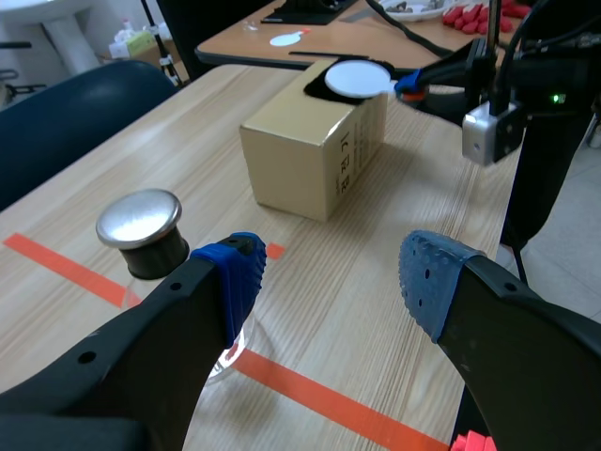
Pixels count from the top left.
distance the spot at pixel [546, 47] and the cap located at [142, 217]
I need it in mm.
332
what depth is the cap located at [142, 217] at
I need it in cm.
21.4
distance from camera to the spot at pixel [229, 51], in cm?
81.7
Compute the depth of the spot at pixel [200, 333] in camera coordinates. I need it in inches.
4.1
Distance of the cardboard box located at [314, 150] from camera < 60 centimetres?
Yes
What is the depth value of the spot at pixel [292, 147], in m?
0.359
